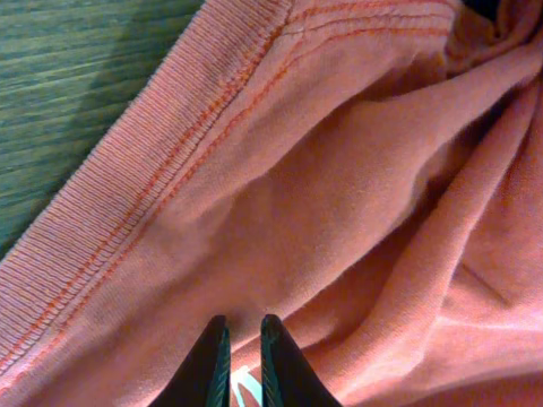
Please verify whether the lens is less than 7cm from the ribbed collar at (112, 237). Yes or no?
No.
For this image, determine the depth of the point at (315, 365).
11.5cm.
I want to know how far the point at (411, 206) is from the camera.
11.4cm.
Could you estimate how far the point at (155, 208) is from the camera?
9.5cm.
